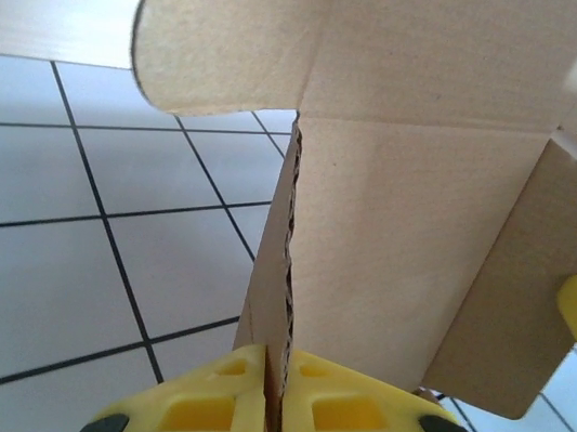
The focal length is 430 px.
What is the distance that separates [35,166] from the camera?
0.30 meters

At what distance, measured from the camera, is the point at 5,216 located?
26.1cm

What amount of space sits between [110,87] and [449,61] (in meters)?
0.37

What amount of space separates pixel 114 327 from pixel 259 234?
14.3cm

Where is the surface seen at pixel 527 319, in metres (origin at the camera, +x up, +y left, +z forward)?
(-0.047, -0.109, 0.200)

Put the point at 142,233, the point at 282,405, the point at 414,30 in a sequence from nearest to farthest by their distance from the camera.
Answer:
the point at 282,405
the point at 414,30
the point at 142,233

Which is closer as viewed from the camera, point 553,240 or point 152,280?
point 553,240

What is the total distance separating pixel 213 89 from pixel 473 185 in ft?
0.40

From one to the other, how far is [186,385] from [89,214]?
0.25m

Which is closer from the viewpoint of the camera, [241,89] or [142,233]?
[241,89]

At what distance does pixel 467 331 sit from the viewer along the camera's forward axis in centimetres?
21.5

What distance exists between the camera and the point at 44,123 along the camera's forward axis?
1.083ft

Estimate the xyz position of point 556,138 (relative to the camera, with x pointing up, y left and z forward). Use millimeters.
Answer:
(31, -108, 177)

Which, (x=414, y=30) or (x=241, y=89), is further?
(x=414, y=30)

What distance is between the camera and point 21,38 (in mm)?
363

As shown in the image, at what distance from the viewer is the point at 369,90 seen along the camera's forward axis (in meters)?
0.10

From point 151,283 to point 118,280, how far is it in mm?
21

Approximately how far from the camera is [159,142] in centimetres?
37.7

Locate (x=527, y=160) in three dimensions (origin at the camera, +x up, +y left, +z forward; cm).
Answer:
(2.2, -9.5, 17.5)

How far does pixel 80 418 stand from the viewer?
0.20m

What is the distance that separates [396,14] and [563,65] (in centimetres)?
9.0

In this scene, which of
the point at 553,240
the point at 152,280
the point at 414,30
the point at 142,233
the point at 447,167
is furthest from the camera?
the point at 142,233

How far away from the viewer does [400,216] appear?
143 millimetres
